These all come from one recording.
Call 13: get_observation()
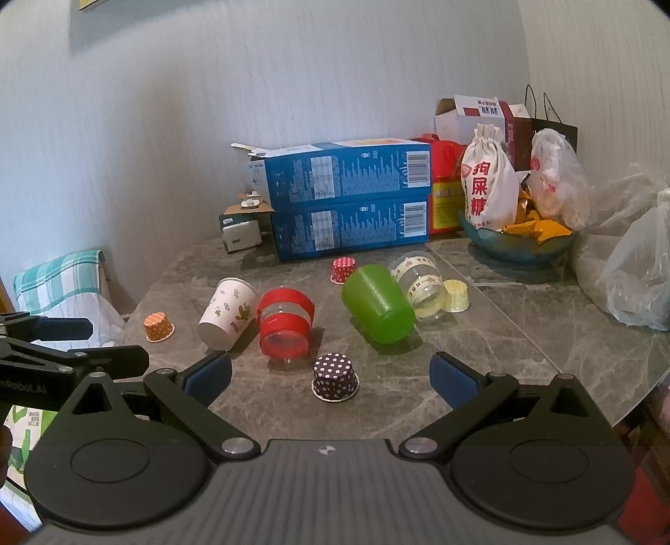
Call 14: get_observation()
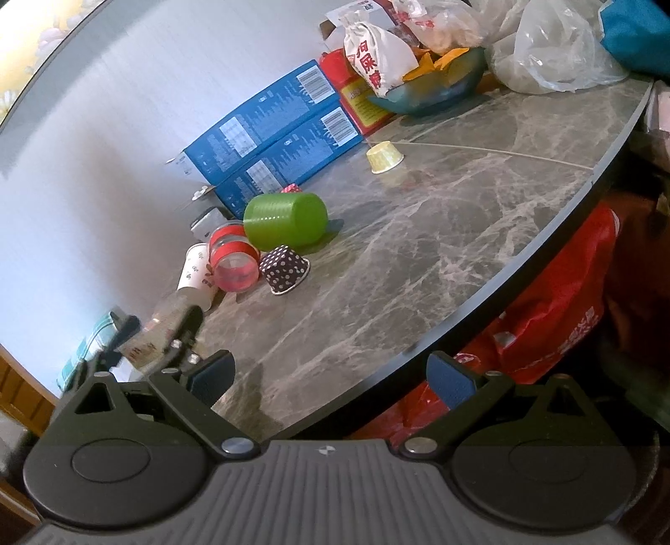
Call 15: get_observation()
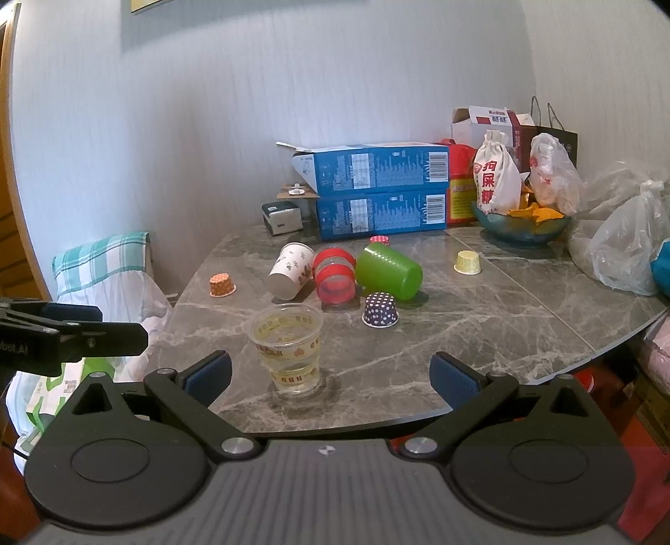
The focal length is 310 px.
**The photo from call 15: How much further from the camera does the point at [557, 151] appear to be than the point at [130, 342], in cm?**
32.1 cm

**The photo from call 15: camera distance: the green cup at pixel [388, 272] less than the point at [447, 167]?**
yes

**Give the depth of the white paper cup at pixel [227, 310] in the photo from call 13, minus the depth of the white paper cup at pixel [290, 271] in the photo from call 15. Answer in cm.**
-10.3 cm

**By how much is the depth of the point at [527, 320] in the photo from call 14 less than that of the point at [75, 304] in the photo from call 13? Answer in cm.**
38.5 cm

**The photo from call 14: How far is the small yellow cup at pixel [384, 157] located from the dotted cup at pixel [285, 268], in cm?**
20.8 cm

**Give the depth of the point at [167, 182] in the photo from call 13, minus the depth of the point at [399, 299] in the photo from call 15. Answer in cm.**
28.5 cm

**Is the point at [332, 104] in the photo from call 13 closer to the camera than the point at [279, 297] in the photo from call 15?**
no

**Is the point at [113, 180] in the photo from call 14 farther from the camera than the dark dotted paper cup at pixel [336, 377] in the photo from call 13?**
yes

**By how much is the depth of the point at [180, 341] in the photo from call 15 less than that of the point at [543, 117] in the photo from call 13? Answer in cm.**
31.5 cm

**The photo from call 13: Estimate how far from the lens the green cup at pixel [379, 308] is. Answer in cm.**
34.8 cm

